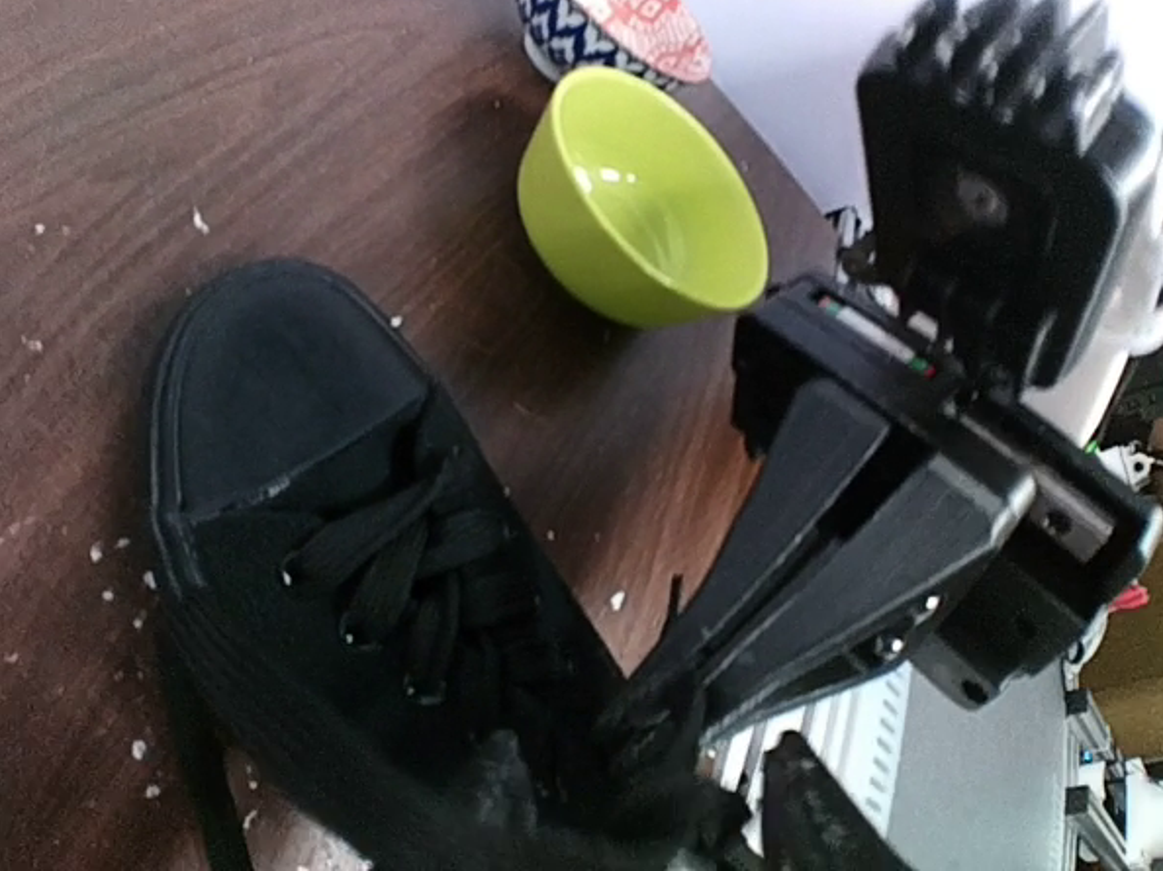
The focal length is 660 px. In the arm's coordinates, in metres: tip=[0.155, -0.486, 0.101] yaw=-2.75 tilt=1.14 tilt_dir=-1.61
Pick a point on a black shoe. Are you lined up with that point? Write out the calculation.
Black shoe: pixel (376, 627)
Spot straight below the gripper: (415, 757)
Error right in the picture ≈ -0.029 m
Error up in the picture ≈ 0.024 m
Picture right, in the arm's axes = (cos(yaw), sin(yaw)) = (cos(-2.75), sin(-2.75)) = (-0.924, -0.382)
Picture up, in the arm's axes = (-sin(yaw), cos(yaw)) = (0.382, -0.924)
Move = error right * picture right + error up * picture up = -0.029 * (-0.924, -0.382) + 0.024 * (0.382, -0.924) = (0.036, -0.011) m
New position = tip + move = (0.155, -0.486) + (0.036, -0.011) = (0.191, -0.497) m
Length of the move = sqrt(0.036^2 + (-0.011)^2) = 0.038 m
Lined up (within 0.02 m)? 0.038 >= 0.02, so no
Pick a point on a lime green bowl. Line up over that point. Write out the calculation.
Lime green bowl: pixel (637, 210)
Spot straight below the gripper: (415, 757)
Error right in the picture ≈ 0.056 m
Error up in the picture ≈ 0.227 m
Picture right, in the arm's axes = (cos(yaw), sin(yaw)) = (cos(-2.75), sin(-2.75)) = (-0.924, -0.382)
Picture up, in the arm's axes = (-sin(yaw), cos(yaw)) = (0.382, -0.924)
Move = error right * picture right + error up * picture up = 0.056 * (-0.924, -0.382) + 0.227 * (0.382, -0.924) = (0.035, -0.231) m
New position = tip + move = (0.155, -0.486) + (0.035, -0.231) = (0.190, -0.717) m
Length of the move = sqrt(0.035^2 + (-0.231)^2) = 0.234 m
Lined up to begin with (within 0.02 m)? 0.234 >= 0.02, so no
